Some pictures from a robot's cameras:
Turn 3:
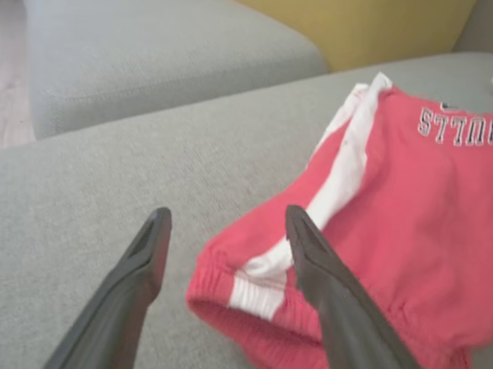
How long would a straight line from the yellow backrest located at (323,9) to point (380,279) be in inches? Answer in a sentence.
The Euclidean distance from the yellow backrest located at (323,9) to point (380,279) measures 26.4 inches.
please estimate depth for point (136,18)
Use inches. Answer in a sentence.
The z-distance from the camera to point (136,18) is 22.7 inches.
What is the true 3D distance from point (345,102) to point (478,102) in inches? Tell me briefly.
Straight-line distance, point (345,102) to point (478,102): 6.5 inches.
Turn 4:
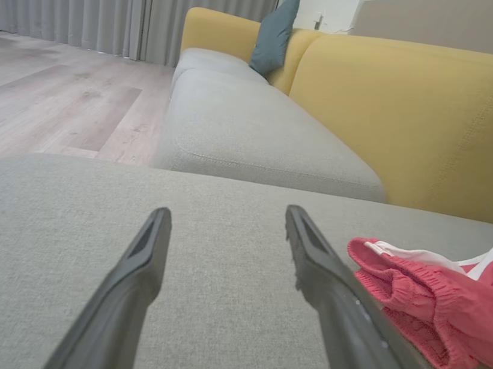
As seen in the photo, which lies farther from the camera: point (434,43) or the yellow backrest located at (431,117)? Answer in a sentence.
Measured from the camera, the farther of point (434,43) and the yellow backrest located at (431,117) is point (434,43).
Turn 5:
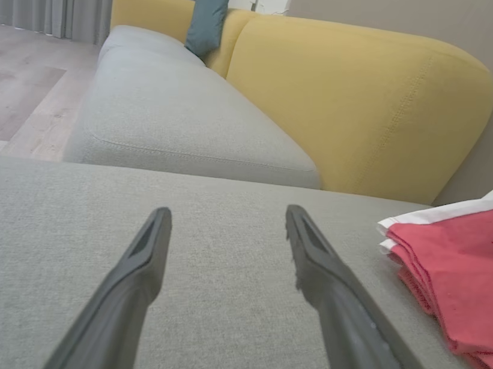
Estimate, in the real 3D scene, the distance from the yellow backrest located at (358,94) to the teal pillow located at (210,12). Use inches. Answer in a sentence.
The direct distance between the yellow backrest located at (358,94) and the teal pillow located at (210,12) works out to 51.8 inches.
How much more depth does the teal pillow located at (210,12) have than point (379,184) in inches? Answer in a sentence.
Along the optical axis, the teal pillow located at (210,12) is offset behind point (379,184) by 37.7 inches.
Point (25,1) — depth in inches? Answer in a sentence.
Point (25,1) is at a depth of 105.5 inches.
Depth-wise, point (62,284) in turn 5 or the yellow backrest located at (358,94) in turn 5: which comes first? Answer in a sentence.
Of the yellow backrest located at (358,94) in turn 5 and point (62,284) in turn 5, the one nearer the lens is point (62,284) in turn 5.
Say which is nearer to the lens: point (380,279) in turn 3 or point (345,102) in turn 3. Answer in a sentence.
Between point (380,279) in turn 3 and point (345,102) in turn 3, the one closer to the camera is point (380,279) in turn 3.
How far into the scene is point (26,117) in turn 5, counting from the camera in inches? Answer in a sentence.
From the lens, point (26,117) in turn 5 is about 46.4 inches away.
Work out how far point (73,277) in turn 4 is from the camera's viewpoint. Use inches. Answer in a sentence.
Point (73,277) in turn 4 is at a depth of 8.9 inches.
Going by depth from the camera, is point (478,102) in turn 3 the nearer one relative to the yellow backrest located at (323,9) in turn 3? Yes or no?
Yes
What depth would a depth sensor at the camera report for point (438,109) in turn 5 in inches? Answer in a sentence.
Relative to the camera, point (438,109) in turn 5 sits at a depth of 25.1 inches.
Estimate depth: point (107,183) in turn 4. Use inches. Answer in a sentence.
The photo places point (107,183) in turn 4 at a depth of 14.4 inches.
